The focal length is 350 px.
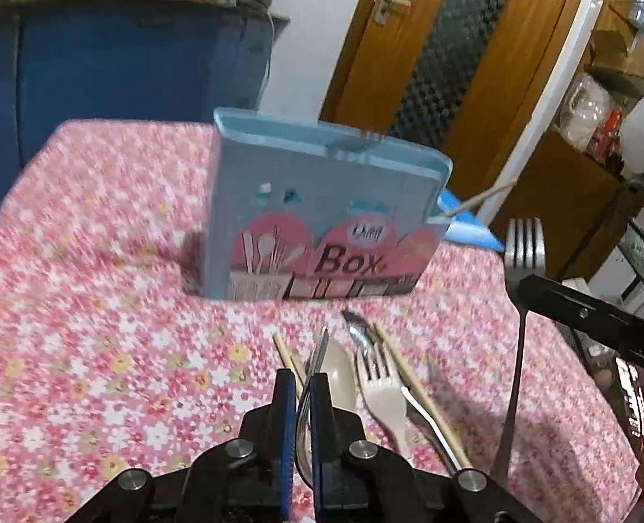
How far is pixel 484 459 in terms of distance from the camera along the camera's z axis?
0.186 metres

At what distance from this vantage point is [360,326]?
0.246 meters

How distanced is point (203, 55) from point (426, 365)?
3.173ft

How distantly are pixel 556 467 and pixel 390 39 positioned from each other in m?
1.418

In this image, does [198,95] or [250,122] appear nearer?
[250,122]

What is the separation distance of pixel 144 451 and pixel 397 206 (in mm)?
206

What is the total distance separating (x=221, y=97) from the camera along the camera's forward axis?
106.6cm

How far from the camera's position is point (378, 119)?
1.372m

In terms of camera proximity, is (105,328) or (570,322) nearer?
(570,322)

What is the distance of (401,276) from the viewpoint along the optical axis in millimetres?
281

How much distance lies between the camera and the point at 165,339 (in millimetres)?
188

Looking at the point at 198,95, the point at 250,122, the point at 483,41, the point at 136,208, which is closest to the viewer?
the point at 250,122

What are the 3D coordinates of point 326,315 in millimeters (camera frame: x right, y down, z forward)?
(3, 38, 245)

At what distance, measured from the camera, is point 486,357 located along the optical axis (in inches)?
10.45

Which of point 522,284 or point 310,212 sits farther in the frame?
point 310,212

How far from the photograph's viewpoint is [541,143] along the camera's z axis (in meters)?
1.201

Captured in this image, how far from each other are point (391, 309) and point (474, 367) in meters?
0.084

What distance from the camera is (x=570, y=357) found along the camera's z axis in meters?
0.308

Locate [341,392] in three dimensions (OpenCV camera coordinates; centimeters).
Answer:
(1.2, 7.4, 18.8)

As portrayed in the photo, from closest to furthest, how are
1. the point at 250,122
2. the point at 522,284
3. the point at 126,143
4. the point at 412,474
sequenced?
the point at 412,474 → the point at 522,284 → the point at 250,122 → the point at 126,143

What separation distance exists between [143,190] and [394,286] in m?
0.244

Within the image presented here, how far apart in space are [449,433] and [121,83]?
30.26 inches

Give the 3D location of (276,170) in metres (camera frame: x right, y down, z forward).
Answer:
(-0.025, -0.050, 0.186)
